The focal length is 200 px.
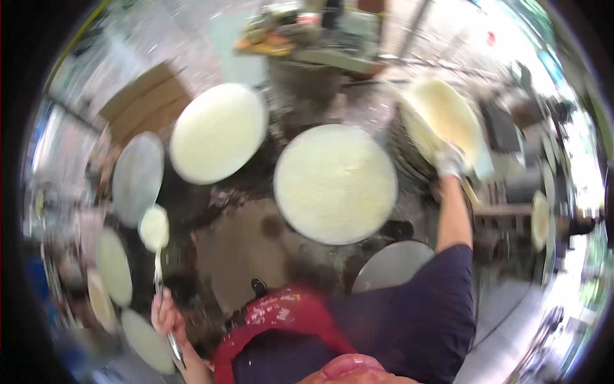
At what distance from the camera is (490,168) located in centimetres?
96.1

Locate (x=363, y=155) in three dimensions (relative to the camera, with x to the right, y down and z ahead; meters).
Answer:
(0.141, -0.160, 0.624)

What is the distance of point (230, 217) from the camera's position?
4.024 feet

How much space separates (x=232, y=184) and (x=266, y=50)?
0.68 metres

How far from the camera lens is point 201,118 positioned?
513mm

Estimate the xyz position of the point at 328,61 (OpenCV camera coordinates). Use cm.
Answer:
(2.6, -47.0, 52.4)

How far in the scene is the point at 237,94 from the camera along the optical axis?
55.0cm

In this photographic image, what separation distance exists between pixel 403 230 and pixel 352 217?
399 mm

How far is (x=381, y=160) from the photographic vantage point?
63.2cm

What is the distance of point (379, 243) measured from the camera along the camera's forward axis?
71.3cm

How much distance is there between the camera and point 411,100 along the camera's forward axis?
2.027 feet

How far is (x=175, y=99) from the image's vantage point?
3.847 feet

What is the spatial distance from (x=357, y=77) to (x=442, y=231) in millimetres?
1520

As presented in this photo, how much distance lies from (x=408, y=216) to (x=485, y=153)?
0.77 metres

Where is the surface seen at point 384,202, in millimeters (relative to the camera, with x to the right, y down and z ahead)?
(204, -6, 610)

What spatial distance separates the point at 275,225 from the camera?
1.26 m
